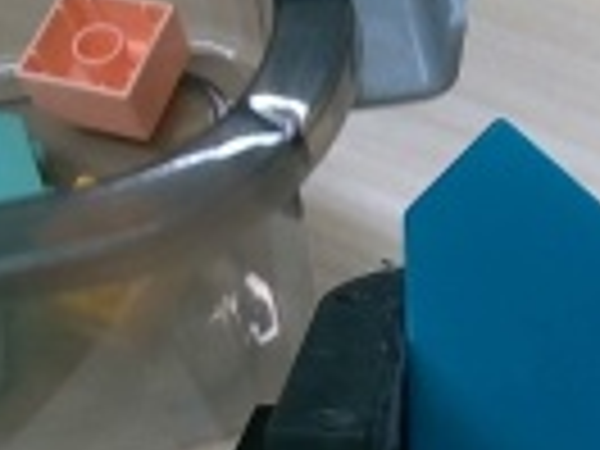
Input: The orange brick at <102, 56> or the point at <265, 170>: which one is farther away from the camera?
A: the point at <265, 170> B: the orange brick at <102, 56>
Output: B: the orange brick at <102, 56>
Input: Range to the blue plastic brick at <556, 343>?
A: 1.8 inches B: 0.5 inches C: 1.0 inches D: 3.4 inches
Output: D: 3.4 inches
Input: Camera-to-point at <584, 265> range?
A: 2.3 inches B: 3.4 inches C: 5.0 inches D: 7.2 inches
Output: B: 3.4 inches
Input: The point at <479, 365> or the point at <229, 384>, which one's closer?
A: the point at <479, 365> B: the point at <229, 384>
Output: A: the point at <479, 365>
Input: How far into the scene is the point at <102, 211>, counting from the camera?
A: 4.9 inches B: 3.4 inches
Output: A: 4.9 inches
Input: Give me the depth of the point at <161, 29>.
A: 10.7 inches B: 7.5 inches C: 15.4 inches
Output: A: 10.7 inches
